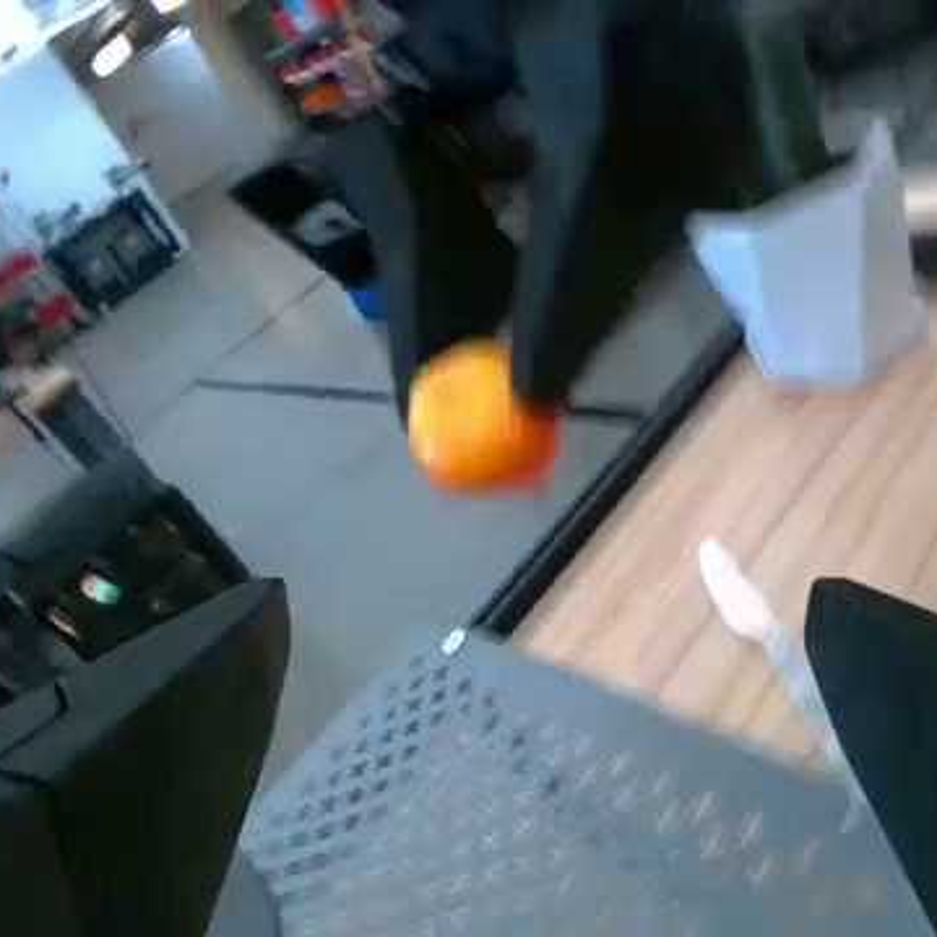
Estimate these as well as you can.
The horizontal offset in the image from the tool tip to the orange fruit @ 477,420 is 1.0 centimetres left.
